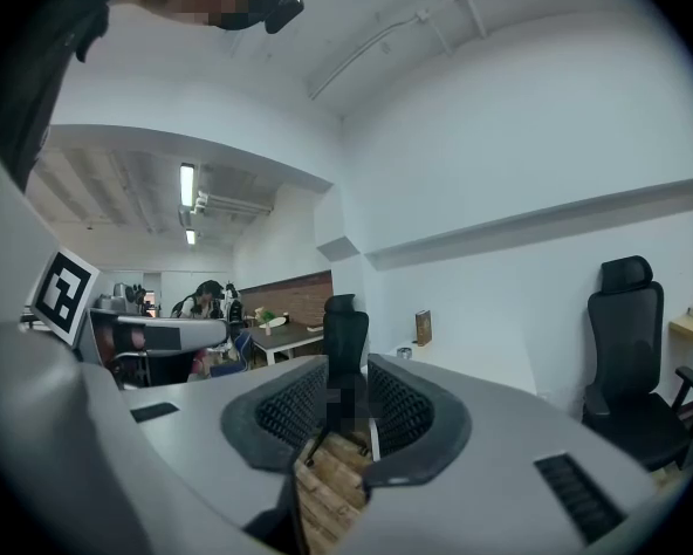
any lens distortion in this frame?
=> Yes, strong fisheye with dark corners
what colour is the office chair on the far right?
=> Black
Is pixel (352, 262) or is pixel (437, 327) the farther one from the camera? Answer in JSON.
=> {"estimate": "pixel (352, 262)"}
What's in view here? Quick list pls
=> Office chairs, tables, a black-and-white square marker, ceiling lights, a small brown box and the grey gripper in the foreground.
